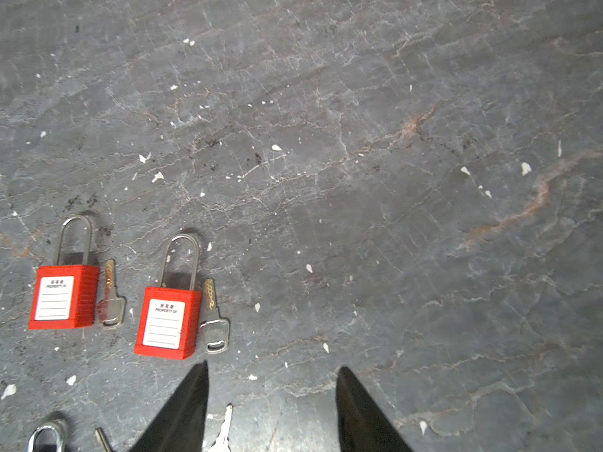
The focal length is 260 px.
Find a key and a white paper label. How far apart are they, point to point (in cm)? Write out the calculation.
Key: at (110, 308), depth ≈ 21.6 cm
White paper label: at (55, 287), depth ≈ 20.4 cm
Gap across the image ≈ 4.0 cm
Depth gap = 21.6 − 20.4 = 1.2 cm
Straight-line distance = √(gap across the image² + depth gap²) = √(4.0² + 1.2²) = 4.2 cm
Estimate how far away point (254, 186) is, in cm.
23.2
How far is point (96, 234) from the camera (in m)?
0.23
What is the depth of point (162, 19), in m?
0.28
